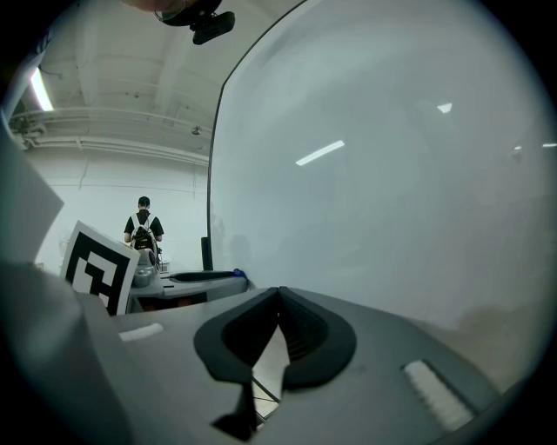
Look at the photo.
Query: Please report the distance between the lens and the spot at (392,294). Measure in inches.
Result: It's 2.2 inches away.
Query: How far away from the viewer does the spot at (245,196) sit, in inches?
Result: Its depth is about 6.7 inches.
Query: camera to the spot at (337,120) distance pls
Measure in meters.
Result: Close to 0.080 meters.
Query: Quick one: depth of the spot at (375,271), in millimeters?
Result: Estimated at 64 millimeters.
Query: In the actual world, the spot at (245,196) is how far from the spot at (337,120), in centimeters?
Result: About 13.3 centimeters apart.
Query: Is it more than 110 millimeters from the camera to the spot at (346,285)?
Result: no
